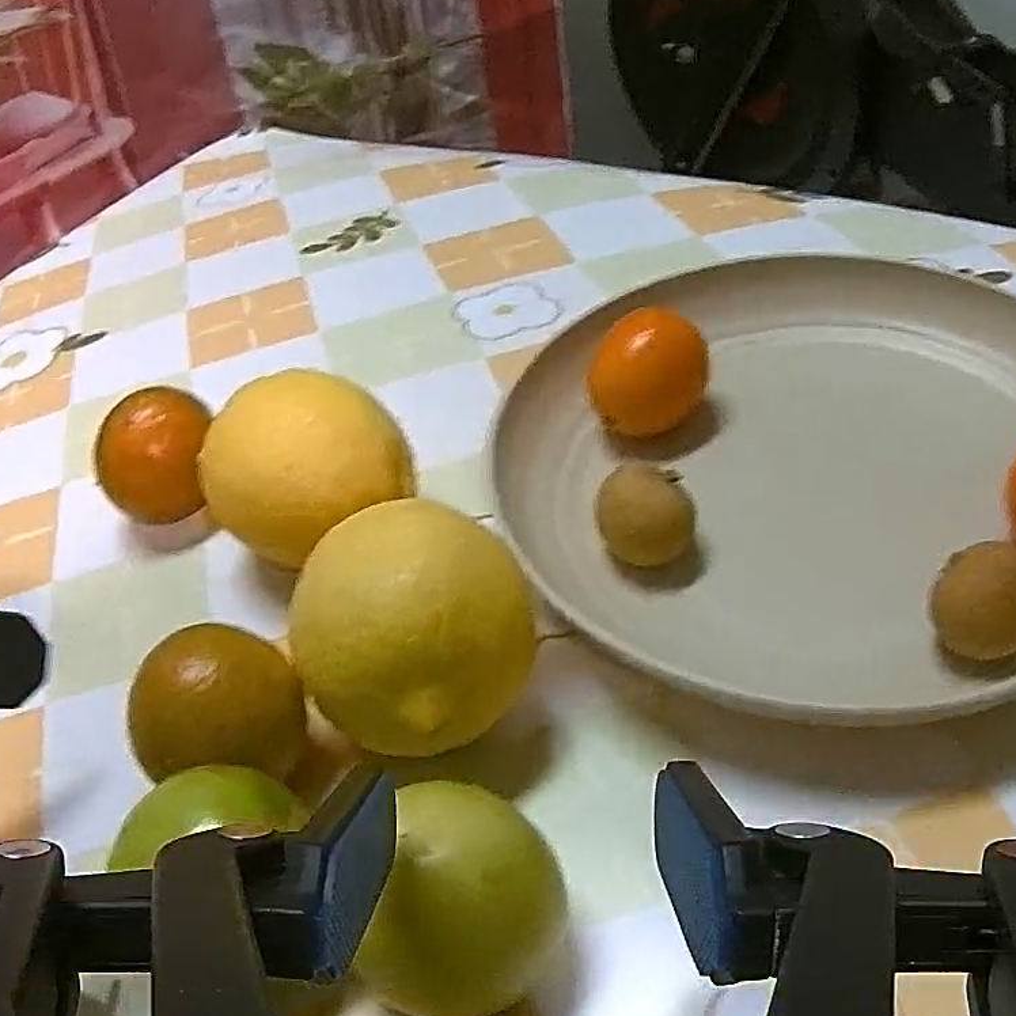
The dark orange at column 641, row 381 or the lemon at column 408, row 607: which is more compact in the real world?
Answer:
the dark orange
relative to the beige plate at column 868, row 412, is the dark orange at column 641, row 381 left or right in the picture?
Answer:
left
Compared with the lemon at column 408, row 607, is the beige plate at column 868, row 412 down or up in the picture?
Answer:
up
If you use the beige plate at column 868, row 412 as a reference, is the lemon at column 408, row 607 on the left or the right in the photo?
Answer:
left
